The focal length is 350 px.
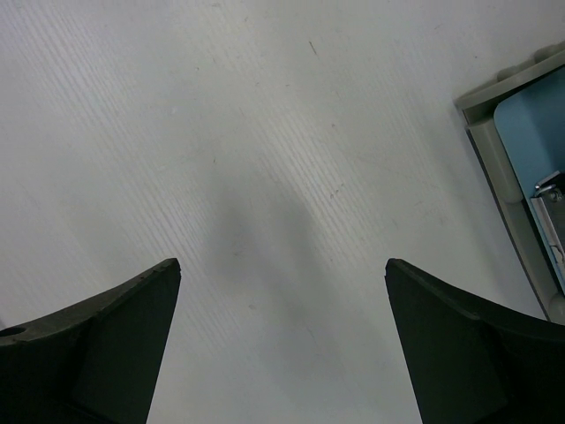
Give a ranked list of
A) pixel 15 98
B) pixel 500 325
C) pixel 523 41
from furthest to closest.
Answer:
1. pixel 523 41
2. pixel 15 98
3. pixel 500 325

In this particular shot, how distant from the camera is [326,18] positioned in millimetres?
228

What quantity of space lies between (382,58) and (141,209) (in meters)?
0.19

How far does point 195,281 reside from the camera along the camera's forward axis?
239 millimetres

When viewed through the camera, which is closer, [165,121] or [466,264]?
[165,121]

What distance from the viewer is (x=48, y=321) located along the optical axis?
0.276 ft

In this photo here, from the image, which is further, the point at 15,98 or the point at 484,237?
the point at 484,237

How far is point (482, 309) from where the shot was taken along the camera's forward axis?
0.291ft

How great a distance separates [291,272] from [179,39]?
0.17m

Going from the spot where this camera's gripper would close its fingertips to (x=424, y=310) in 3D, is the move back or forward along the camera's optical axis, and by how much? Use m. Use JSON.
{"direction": "back", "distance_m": 0.039}

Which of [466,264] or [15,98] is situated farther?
[466,264]

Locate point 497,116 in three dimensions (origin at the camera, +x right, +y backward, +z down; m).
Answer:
(0.136, -0.222, -0.063)

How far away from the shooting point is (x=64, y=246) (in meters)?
0.23

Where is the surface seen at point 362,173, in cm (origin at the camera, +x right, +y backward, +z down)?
(5.3, -24.2, -2.8)

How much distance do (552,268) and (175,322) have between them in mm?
270

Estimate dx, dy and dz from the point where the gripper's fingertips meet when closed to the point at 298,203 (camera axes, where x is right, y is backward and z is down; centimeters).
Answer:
(1.0, -9.1, -3.1)

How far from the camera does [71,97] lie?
0.719 ft

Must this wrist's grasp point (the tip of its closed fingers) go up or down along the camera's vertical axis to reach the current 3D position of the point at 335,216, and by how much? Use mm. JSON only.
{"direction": "up", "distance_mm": 22}

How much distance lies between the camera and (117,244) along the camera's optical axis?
9.13 inches

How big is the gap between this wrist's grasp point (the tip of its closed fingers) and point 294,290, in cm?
10.3

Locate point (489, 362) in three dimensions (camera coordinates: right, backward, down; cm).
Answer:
(4.4, -7.5, 3.2)

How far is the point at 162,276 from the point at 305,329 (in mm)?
148

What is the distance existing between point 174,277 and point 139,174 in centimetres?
11.2

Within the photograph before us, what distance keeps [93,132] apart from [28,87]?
46mm

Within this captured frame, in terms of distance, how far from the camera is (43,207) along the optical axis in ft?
0.74

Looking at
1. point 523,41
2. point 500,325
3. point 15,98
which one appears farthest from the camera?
point 523,41

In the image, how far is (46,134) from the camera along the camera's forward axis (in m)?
0.22
